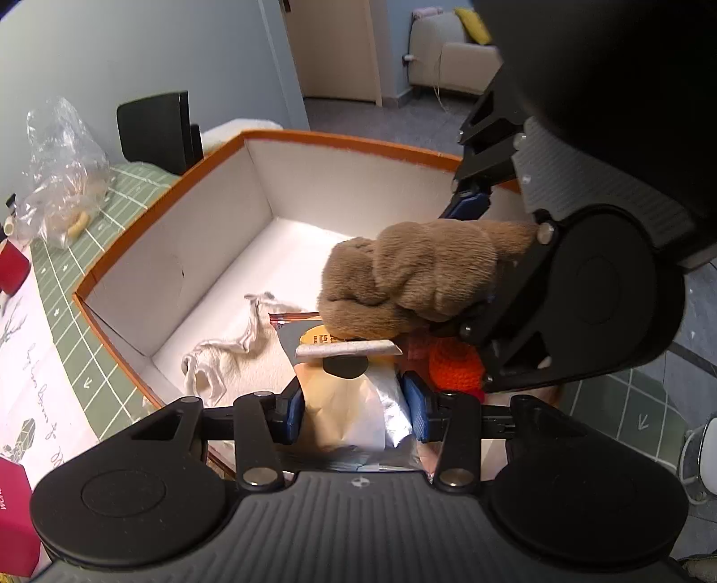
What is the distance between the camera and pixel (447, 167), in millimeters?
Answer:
about 199 mm
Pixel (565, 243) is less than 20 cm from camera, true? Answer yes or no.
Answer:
yes
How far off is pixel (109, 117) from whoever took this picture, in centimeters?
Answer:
about 64.2 cm
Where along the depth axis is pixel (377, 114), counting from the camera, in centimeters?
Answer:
about 203.0 cm
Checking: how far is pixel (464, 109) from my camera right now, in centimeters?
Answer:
about 195.4 cm
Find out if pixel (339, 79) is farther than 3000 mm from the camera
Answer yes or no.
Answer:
no
